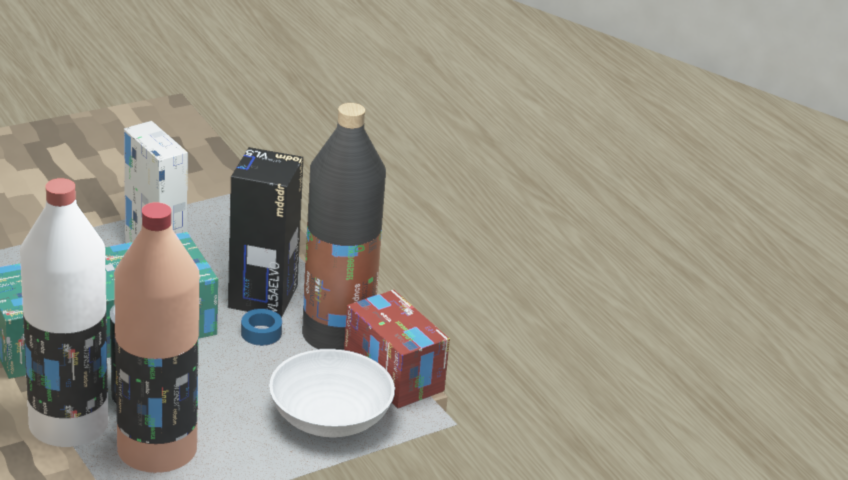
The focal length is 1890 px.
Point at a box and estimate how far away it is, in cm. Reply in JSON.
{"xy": [264, 230], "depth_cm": 225.1}
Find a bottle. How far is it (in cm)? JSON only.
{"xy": [342, 229], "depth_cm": 216.7}
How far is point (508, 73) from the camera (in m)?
4.90
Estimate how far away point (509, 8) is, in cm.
522.0
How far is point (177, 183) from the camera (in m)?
2.30
